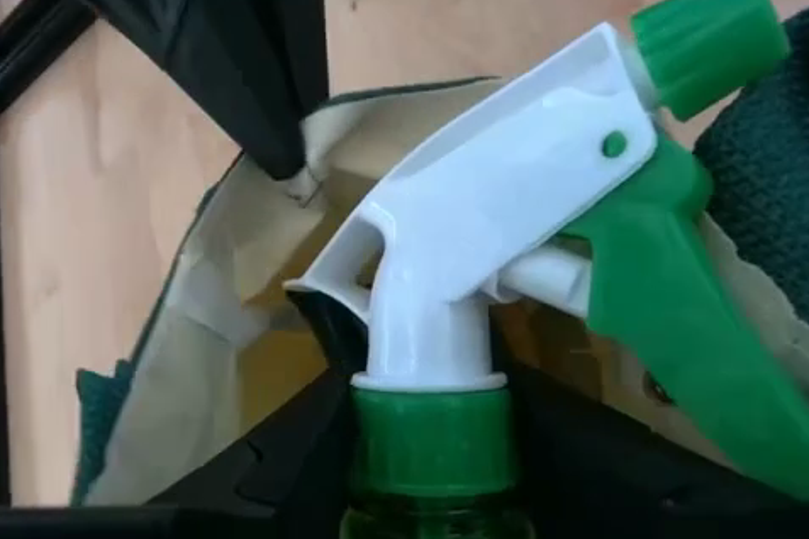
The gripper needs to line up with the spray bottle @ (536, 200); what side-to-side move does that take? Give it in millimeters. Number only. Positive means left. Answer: -16
